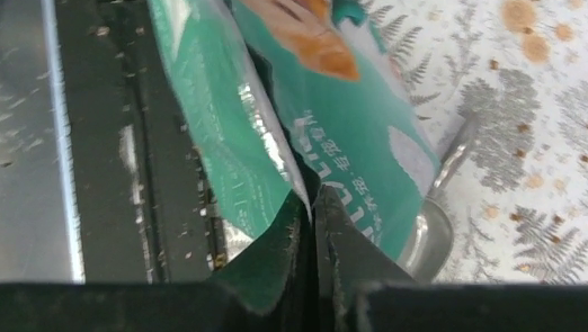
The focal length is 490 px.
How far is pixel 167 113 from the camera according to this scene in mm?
482

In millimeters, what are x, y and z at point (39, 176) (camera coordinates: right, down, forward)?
(-240, 9, 473)

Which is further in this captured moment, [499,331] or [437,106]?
[437,106]

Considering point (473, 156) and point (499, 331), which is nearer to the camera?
point (499, 331)

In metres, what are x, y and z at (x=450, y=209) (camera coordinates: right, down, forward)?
(0.159, 0.044, 0.494)

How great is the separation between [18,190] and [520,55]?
0.52m

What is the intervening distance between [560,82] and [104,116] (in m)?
0.47

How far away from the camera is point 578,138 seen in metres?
0.50

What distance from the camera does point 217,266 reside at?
48.5 centimetres

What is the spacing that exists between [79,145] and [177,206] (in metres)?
0.11

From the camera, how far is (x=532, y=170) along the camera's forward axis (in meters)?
0.50

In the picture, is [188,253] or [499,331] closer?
[499,331]

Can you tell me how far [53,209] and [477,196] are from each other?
0.42m

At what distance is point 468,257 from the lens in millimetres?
494

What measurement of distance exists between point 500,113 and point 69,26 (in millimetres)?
446

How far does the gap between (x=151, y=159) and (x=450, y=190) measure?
300 millimetres

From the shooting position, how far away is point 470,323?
0.104ft

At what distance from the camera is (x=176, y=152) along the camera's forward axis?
0.48 meters

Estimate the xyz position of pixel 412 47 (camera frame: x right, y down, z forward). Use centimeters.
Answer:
(12.4, -12.4, 49.7)

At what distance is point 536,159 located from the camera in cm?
50.0

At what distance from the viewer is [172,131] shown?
0.48 metres
